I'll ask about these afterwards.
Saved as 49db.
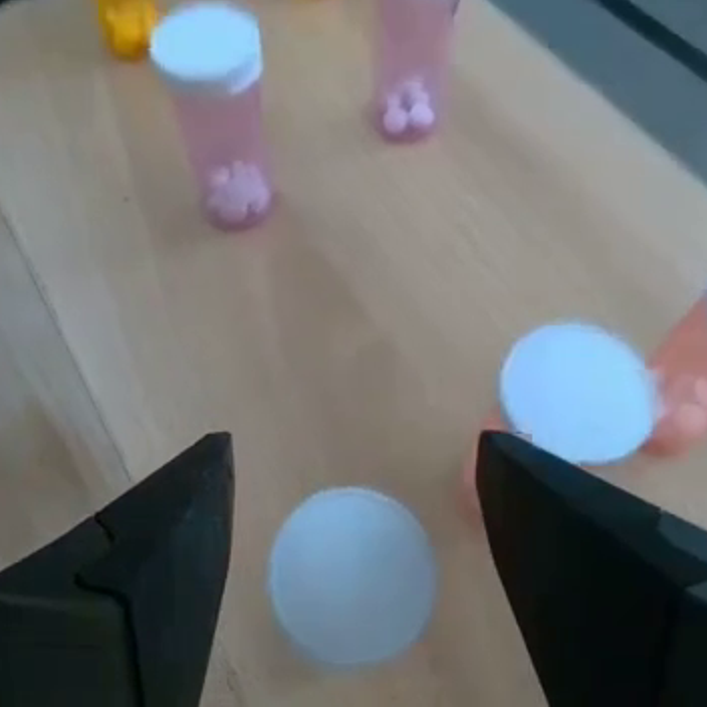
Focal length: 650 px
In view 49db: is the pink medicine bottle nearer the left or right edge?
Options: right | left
left
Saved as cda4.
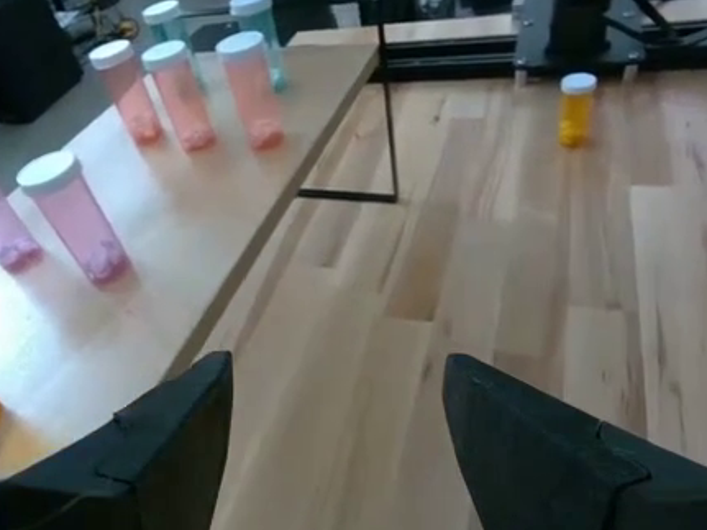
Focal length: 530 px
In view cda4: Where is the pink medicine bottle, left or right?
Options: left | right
left
